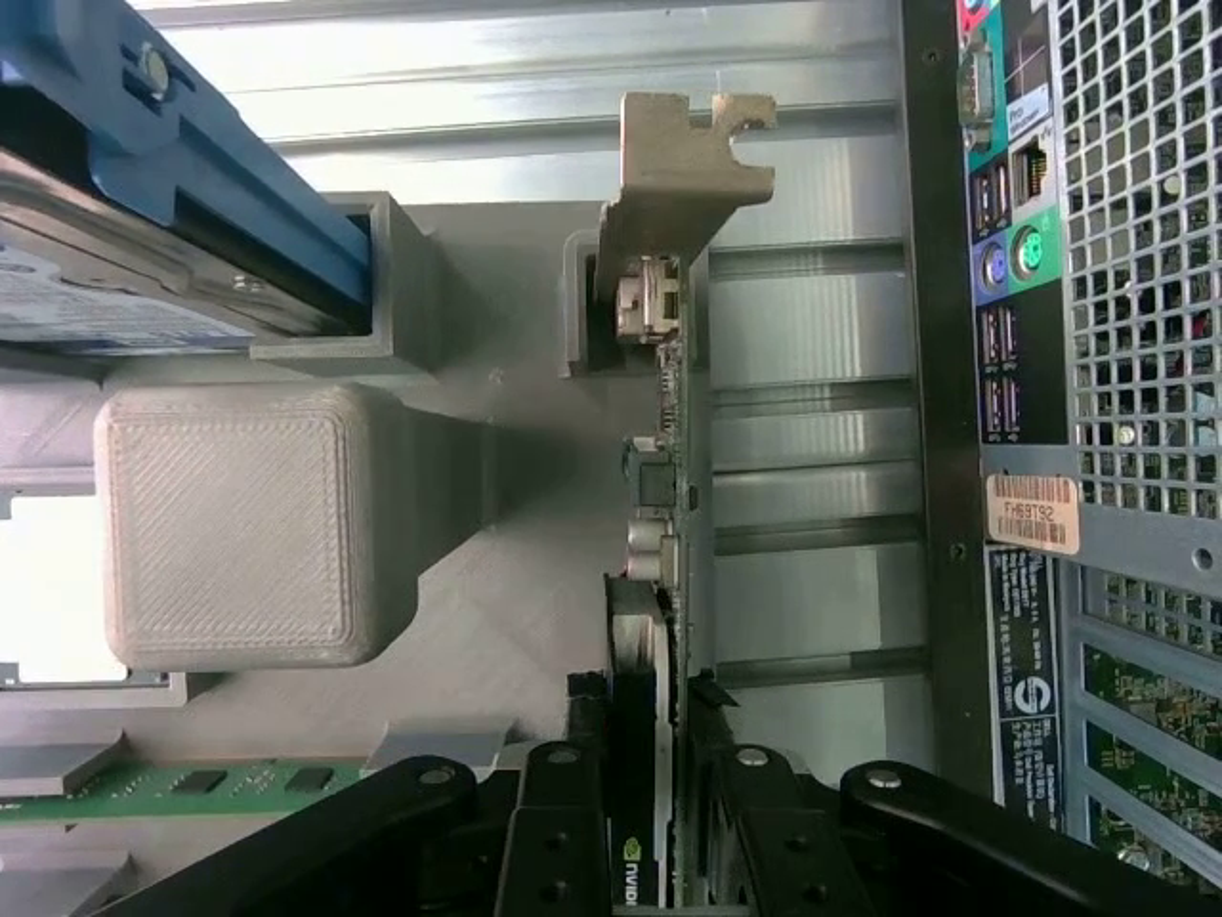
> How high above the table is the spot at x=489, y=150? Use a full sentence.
Relative to the table, the height of the spot at x=489, y=150 is 0.0 centimeters.
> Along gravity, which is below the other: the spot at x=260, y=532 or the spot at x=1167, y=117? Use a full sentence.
Of the spot at x=260, y=532 and the spot at x=1167, y=117, the spot at x=1167, y=117 is lower.
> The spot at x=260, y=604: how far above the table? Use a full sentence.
The spot at x=260, y=604 is 14.8 centimeters above the table.
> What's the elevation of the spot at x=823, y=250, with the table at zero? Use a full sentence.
Measured up from the table, the spot at x=823, y=250 is at 0.0 centimeters.
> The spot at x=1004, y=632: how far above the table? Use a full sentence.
Relative to the table, the height of the spot at x=1004, y=632 is 1.6 centimeters.
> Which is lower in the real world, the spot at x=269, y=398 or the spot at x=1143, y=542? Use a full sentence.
The one that's lower is the spot at x=1143, y=542.
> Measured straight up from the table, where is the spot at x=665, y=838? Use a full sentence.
Relative to the table, the height of the spot at x=665, y=838 is 9.0 centimeters.
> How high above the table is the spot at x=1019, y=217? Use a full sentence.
Relative to the table, the height of the spot at x=1019, y=217 is 4.0 centimeters.
